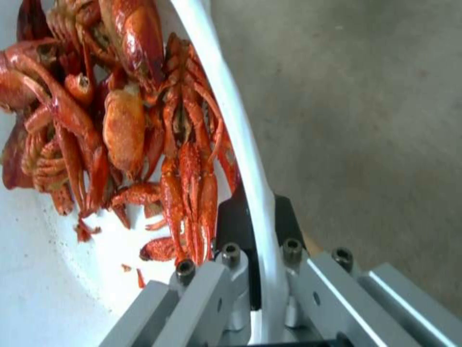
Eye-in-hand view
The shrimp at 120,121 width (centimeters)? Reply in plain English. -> The physical width of the shrimp at 120,121 comes out to 2.2cm.
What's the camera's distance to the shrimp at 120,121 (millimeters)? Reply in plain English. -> The shrimp at 120,121 sits 131mm from the camera.
